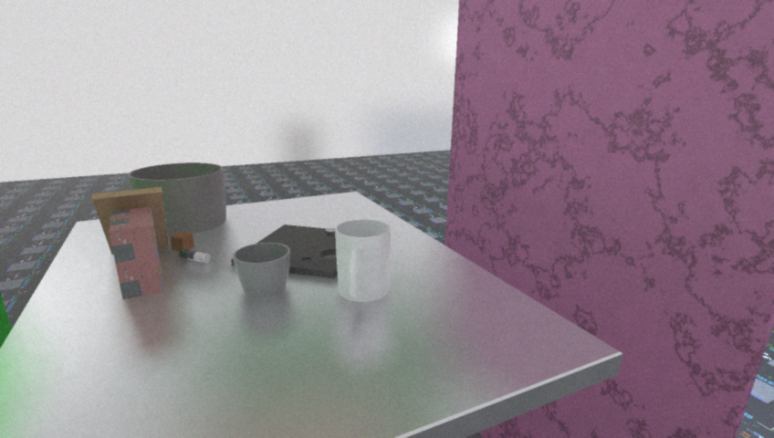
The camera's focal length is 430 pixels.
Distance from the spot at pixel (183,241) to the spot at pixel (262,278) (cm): 23.4 cm
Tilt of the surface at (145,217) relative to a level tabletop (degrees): 0 deg
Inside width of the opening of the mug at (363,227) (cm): 6.9 cm
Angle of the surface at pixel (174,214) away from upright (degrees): 2 deg
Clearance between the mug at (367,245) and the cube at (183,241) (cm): 29.1 cm
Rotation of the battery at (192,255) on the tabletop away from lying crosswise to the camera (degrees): 22 deg
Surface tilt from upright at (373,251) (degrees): 1 deg
